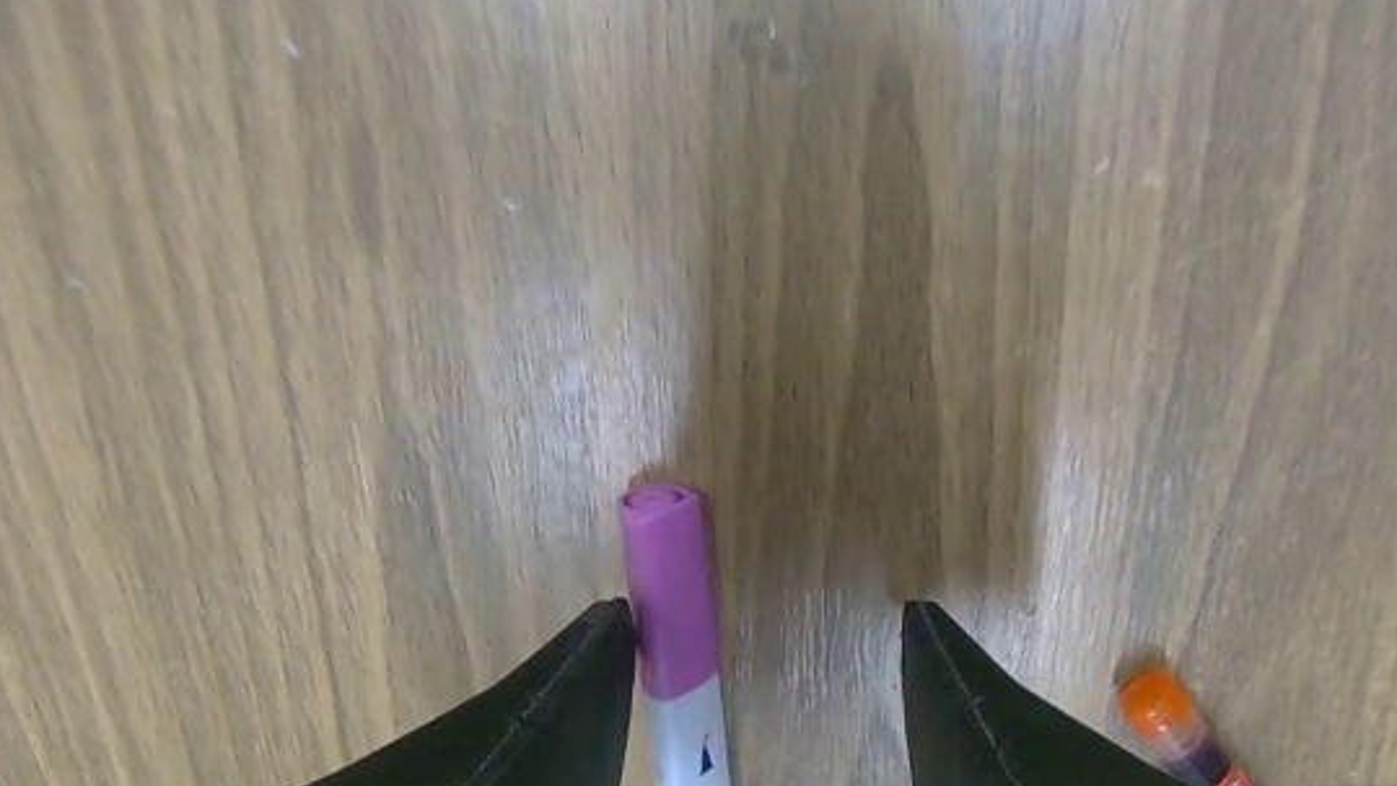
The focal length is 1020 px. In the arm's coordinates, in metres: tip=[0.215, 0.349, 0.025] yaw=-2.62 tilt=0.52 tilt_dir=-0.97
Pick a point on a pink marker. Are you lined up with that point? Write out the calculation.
Pink marker: at (662, 517)
Where the gripper would land: (769, 590)
Gap right in the image ~ -0.015 m
Gap up in the image ~ 0.014 m
Image right, in the arm's axes = (cos(yaw), sin(yaw)) = (cos(-2.62), sin(-2.62)) = (-0.867, -0.498)
Image up, in the arm's axes = (-sin(yaw), cos(yaw)) = (0.498, -0.867)
Move = gap right * image right + gap up * image up = -0.015 * (-0.867, -0.498) + 0.014 * (0.498, -0.867) = (0.020, -0.005) m
Target = tip + move = (0.215, 0.349) + (0.020, -0.005) = (0.235, 0.344) m
Length of the move = sqrt(0.020**2 + (-0.005)**2) = 0.021 m
Lined up (within 0.02 m)? 0.021 >= 0.02, so no
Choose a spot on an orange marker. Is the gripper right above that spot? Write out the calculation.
Orange marker: at (1157, 706)
Where the gripper would land: (769, 590)
Gap right in the image ~ 0.060 m
Gap up in the image ~ -0.016 m
Image right, in the arm's axes = (cos(yaw), sin(yaw)) = (cos(-2.62), sin(-2.62)) = (-0.867, -0.498)
Image up, in the arm's axes = (-sin(yaw), cos(yaw)) = (0.498, -0.867)
Move = gap right * image right + gap up * image up = 0.060 * (-0.867, -0.498) + (-0.016) * (0.498, -0.867) = (-0.060, -0.016) m
Target = tip + move = (0.215, 0.349) + (-0.060, -0.016) = (0.155, 0.333) m
Length of the move = sqrt((-0.060)**2 + (-0.016)**2) = 0.062 m
Lined up (within 0.02 m)? 0.062 >= 0.02, so no
